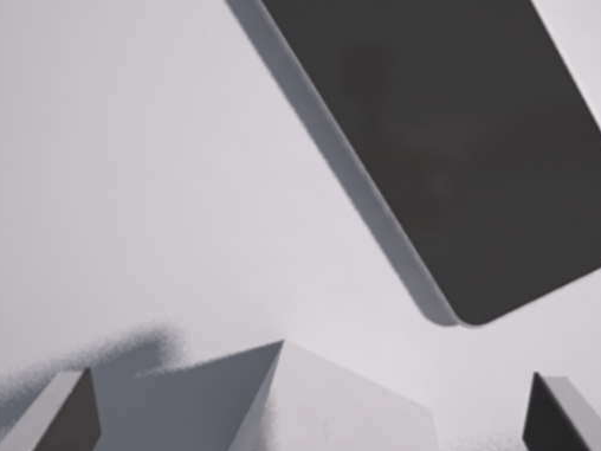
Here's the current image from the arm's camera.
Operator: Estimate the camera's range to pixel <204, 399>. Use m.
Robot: It's 0.210 m away.
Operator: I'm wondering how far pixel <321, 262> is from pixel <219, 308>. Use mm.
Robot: Somewhere around 44 mm.
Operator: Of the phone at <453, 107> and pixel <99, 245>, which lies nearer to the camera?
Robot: The phone at <453, 107> is closest.
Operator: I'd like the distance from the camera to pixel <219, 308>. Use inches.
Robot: 7.8 in or so.
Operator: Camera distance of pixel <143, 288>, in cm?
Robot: The camera is 20.0 cm from pixel <143, 288>.
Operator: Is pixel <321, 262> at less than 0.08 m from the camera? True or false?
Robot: false
